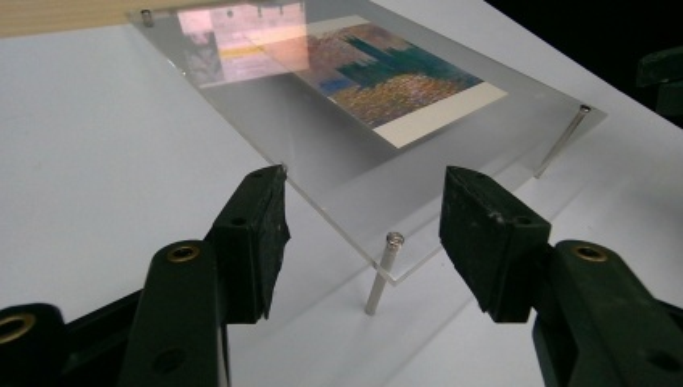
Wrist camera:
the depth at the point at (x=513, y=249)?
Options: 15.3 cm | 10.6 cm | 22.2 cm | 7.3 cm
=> 7.3 cm
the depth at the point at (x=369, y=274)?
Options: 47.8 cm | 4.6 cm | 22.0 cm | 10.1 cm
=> 22.0 cm
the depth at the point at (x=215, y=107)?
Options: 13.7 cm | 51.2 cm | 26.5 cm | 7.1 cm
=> 26.5 cm
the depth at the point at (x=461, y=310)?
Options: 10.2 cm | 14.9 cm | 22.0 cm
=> 22.0 cm
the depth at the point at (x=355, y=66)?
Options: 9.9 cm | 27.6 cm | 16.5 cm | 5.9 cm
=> 27.6 cm
